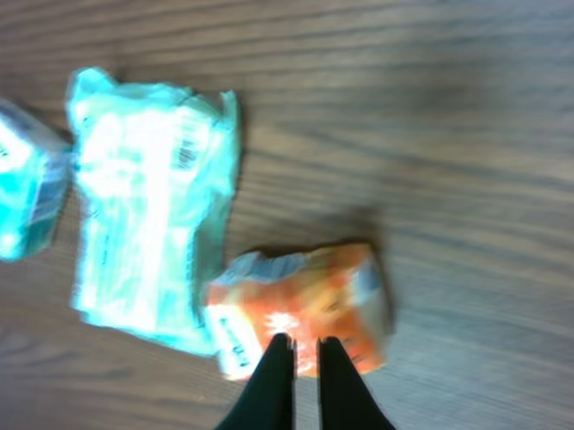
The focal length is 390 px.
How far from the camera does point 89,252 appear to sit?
182 mm

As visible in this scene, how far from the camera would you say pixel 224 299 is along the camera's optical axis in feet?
0.535

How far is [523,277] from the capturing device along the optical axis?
5.76 inches

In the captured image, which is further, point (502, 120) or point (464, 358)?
point (464, 358)

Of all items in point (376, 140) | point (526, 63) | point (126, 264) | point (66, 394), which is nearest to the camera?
point (526, 63)

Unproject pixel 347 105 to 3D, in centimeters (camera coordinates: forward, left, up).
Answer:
(15.4, -2.4, 4.4)

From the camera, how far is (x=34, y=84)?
0.704 feet

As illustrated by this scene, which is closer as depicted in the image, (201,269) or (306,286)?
(306,286)

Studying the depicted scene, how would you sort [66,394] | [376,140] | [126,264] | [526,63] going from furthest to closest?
1. [66,394]
2. [126,264]
3. [376,140]
4. [526,63]

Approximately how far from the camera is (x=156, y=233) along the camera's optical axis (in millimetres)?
173

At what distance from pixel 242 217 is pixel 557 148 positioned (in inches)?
5.25

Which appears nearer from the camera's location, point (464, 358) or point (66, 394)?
point (464, 358)

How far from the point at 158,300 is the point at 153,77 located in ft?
0.338

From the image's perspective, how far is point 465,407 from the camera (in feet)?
0.563

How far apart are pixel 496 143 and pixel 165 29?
0.148 m

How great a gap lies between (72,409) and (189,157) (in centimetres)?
24.0

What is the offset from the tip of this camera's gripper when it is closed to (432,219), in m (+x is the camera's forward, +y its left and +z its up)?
(0.059, -0.052, 0.033)

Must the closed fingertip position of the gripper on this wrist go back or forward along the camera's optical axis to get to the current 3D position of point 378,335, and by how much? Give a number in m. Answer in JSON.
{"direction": "forward", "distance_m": 0.062}

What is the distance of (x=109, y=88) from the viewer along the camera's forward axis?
16.9 cm

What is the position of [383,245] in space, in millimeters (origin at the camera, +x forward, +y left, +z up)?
(165, -42, -13)

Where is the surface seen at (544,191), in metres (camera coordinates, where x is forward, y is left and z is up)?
(0.135, -0.095, 0.009)

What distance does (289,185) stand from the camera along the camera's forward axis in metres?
0.174

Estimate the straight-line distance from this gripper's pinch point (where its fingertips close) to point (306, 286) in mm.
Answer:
53

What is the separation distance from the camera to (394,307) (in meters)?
0.171

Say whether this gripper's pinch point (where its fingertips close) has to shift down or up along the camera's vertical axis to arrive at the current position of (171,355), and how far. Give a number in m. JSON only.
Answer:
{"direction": "down", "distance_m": 0.049}

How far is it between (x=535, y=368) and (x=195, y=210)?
0.158 metres

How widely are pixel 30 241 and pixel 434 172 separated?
0.216m
